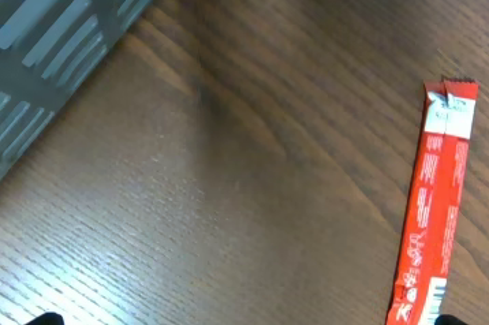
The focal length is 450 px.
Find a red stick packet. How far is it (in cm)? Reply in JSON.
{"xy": [451, 94], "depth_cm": 26.2}
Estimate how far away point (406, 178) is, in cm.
26.5
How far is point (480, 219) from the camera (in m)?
0.272
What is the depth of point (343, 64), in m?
0.260
